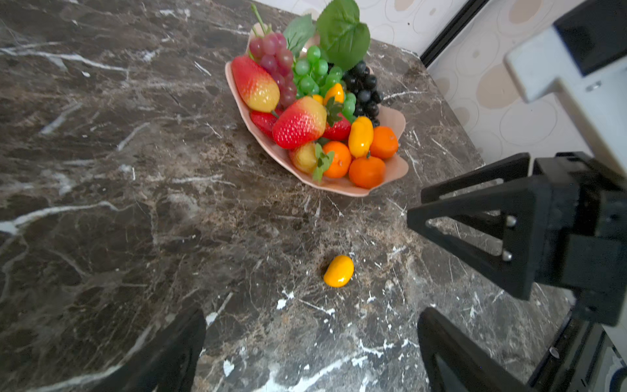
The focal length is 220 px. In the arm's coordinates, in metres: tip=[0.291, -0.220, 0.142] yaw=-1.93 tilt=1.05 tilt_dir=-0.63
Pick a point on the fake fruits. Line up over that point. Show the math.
Fake fruits: at (298, 121)
Where the gripper would land: (247, 328)
Gap right in the image ≈ 0.011 m
Gap up in the image ≈ 0.162 m
Image right, in the arm's axes = (cos(yaw), sin(yaw)) = (cos(-1.93), sin(-1.93)) = (-0.352, -0.936)
Image up, in the arm's axes = (-sin(yaw), cos(yaw)) = (0.936, -0.352)
Move = gap right × image right + gap up × image up = 0.011 × (-0.352, -0.936) + 0.162 × (0.936, -0.352) = (0.148, -0.067) m
Goal = tip + move = (0.291, -0.220) + (0.148, -0.067) = (0.439, -0.287) m
Length of the move = √(0.148² + (-0.067)²) = 0.162 m
Already lined up (within 0.02 m)? 0.162 ≥ 0.02, so no
